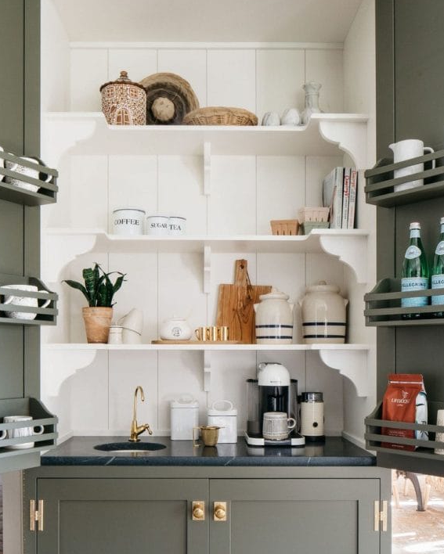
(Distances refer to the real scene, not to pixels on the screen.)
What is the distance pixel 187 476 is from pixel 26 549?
2.01 ft

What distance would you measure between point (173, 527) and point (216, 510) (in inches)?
6.4

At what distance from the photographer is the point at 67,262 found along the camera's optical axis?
236cm

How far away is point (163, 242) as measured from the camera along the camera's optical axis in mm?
2521

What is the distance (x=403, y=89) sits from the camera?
2075 millimetres

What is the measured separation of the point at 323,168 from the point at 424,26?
85 centimetres

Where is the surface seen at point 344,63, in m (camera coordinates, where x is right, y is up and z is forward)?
(0.55, 0.96, 2.81)

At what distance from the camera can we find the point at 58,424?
95.3 inches

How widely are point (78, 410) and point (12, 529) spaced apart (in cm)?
64

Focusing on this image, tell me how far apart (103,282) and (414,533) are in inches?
115

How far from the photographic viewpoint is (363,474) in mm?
2090

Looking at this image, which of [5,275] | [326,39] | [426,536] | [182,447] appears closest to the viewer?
[5,275]

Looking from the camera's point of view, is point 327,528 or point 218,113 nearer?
point 327,528

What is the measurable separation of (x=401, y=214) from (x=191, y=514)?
124 cm

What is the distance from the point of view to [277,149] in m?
2.68

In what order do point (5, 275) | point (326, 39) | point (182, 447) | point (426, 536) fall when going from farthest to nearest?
point (426, 536)
point (326, 39)
point (182, 447)
point (5, 275)

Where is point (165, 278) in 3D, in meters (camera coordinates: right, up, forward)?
(-0.25, -0.01, 2.72)

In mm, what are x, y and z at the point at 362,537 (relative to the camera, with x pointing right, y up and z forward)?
(484, -895, 2065)

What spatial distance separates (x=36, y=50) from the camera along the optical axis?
2.18m

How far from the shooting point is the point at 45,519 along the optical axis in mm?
2070

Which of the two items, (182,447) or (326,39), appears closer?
(182,447)

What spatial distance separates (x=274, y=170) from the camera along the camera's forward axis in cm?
278
